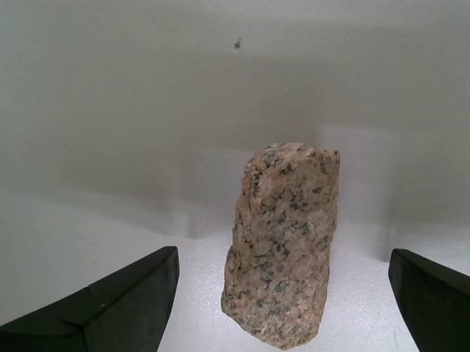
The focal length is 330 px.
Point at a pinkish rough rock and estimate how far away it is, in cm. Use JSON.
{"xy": [273, 294], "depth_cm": 8.6}
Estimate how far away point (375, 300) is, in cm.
11.8
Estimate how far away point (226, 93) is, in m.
0.106
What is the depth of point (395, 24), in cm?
9.6
